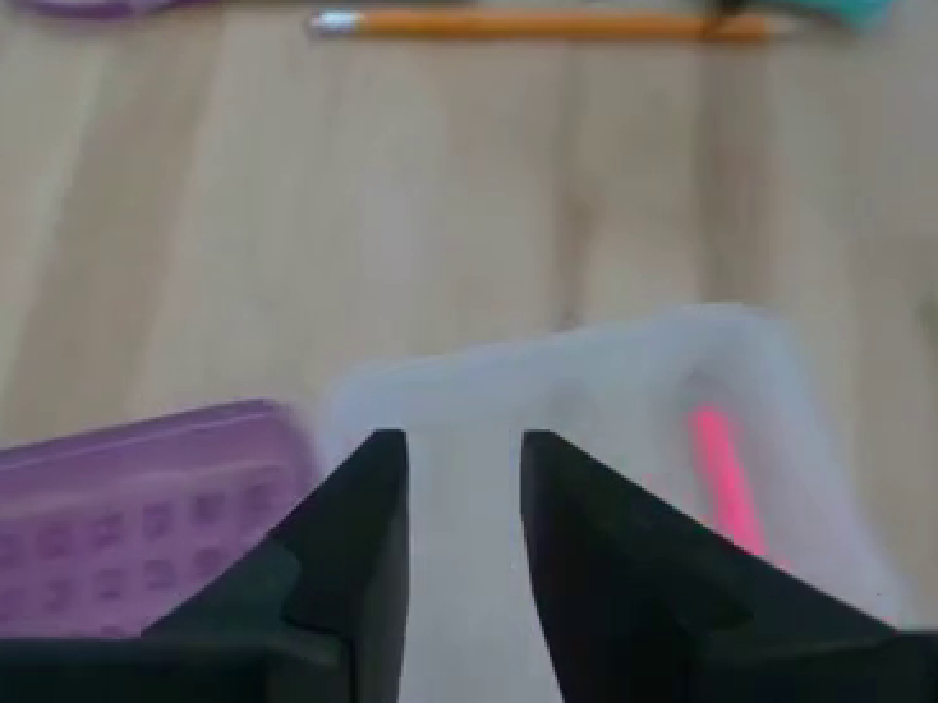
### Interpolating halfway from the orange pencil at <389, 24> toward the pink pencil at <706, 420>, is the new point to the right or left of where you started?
right

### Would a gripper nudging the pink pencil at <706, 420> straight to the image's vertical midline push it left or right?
left

